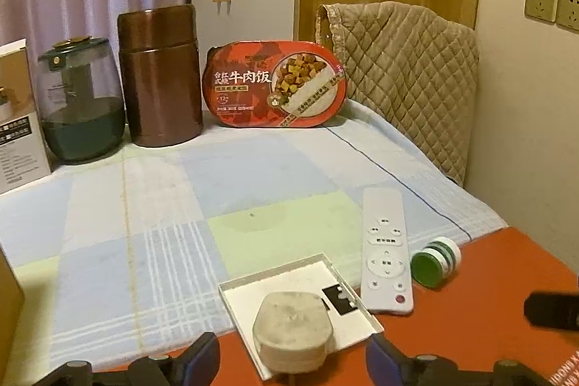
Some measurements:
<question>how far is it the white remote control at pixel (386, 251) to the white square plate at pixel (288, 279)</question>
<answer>82 millimeters.</answer>
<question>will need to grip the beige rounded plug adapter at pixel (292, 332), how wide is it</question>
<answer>44 millimeters.</answer>
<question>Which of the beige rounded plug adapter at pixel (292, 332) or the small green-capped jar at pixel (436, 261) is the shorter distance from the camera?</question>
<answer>The beige rounded plug adapter.</answer>
